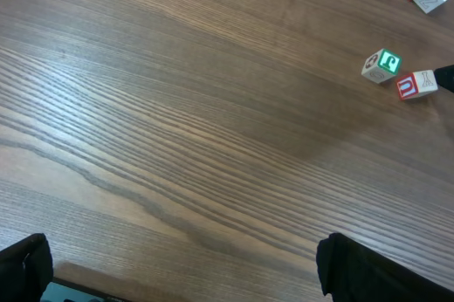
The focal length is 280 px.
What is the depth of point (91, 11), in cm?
37.4
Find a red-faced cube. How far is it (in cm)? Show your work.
Location: (416, 84)
Opposite edges: (414, 72), (419, 96)
Apparent span = √((419 − 414)² + (96 − 72)²) = 25 px
Physical span ≈ 3.3 cm
Depth = focal length × physical span / apparent span = 280 × 3.3 / 25 = 37.0 cm
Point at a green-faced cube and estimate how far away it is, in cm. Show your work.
Location: (381, 66)
Opposite edges: (367, 59), (396, 74)
Apparent span = √((396 − 367)² + (74 − 59)²) = 33 px
Physical span ≈ 4.1 cm
Depth = focal length × physical span / apparent span = 280 × 4.1 / 33 = 34.8 cm
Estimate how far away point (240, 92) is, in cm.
37.8
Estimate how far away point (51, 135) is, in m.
0.343
